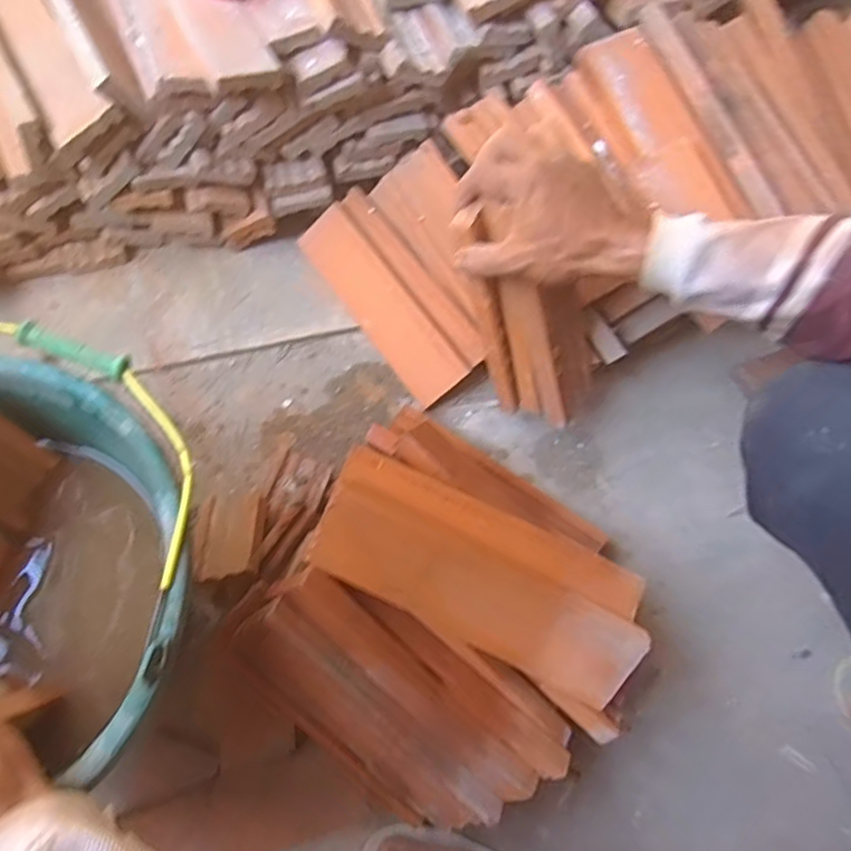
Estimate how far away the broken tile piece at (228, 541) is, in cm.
60.0
